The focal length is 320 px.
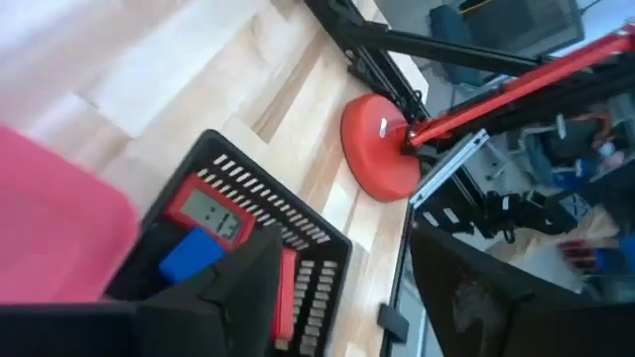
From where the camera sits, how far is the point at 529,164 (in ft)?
11.143

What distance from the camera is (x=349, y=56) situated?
0.443m

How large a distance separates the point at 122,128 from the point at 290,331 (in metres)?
0.179

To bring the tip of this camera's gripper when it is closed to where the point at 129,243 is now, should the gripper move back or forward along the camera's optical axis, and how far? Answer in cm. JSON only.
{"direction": "forward", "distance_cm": 3.2}

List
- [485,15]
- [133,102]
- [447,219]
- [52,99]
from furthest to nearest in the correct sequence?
[485,15]
[447,219]
[133,102]
[52,99]

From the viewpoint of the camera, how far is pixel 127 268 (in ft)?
0.637

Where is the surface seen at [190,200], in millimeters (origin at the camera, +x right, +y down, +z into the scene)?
(-89, 13, 222)

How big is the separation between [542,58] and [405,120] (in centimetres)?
17.4

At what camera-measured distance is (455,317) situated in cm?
7.6

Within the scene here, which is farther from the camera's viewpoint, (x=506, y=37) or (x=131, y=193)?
(x=506, y=37)

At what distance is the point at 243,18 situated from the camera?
32.1 cm

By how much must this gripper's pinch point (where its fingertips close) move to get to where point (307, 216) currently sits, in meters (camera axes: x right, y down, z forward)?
(-0.020, 0.008, 0.141)

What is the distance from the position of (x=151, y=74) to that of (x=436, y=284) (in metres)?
0.243

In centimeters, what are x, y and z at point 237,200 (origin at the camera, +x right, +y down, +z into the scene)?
(-6.2, 1.4, 24.2)

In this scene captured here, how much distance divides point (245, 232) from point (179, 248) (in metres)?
0.056

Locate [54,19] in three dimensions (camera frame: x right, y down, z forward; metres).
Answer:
(-0.168, -0.103, 0.202)

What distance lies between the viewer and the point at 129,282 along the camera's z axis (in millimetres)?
193

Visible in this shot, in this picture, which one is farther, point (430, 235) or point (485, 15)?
point (485, 15)

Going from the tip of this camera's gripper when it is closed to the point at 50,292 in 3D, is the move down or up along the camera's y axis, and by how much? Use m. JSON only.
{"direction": "down", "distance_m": 0.039}

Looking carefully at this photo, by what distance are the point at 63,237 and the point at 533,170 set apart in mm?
4047

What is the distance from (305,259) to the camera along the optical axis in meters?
0.281

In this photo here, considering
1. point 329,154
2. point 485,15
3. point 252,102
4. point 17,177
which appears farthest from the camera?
point 485,15

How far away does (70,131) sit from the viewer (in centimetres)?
19.3

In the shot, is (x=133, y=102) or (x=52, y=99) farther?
(x=133, y=102)

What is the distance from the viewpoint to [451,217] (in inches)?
24.27

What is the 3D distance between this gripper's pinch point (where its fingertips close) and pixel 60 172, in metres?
0.123

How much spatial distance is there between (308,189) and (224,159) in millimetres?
123
